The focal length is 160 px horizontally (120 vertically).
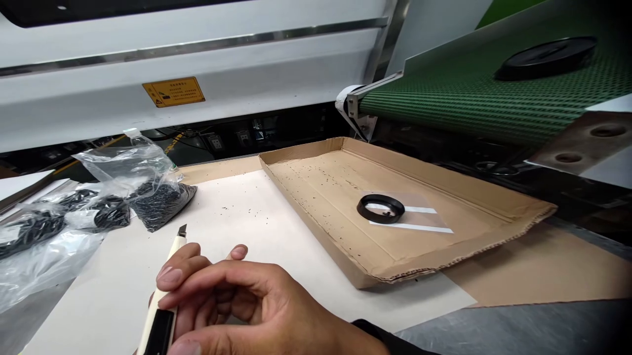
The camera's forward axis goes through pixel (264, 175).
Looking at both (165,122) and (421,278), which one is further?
(165,122)

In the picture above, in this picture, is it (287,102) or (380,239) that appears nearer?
(380,239)

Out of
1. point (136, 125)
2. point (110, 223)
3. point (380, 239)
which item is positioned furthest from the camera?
point (136, 125)

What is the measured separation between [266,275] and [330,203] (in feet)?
0.88

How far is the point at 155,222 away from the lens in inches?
13.82

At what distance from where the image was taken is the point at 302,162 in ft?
1.71

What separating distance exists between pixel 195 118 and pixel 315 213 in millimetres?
535

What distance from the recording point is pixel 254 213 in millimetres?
353

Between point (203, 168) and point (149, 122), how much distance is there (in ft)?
0.84

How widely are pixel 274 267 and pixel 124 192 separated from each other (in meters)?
0.42

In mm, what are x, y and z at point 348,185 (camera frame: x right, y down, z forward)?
(214, 33, 397)

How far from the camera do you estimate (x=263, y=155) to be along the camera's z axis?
1.570 feet

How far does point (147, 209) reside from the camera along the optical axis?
34.6cm

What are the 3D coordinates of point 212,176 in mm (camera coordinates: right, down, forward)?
(-179, 4, 530)

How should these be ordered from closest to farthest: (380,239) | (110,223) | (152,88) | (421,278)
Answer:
(421,278), (380,239), (110,223), (152,88)

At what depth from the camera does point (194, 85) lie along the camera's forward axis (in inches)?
17.56

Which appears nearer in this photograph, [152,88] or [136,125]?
[152,88]

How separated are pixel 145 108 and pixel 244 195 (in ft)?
1.51

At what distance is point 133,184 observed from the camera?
40.9cm

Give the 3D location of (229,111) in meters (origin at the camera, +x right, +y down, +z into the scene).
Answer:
(-0.120, -0.288, 0.525)

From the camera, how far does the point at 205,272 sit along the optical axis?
0.392 ft

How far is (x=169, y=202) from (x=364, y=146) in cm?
57.0

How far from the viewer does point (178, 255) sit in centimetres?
14.6
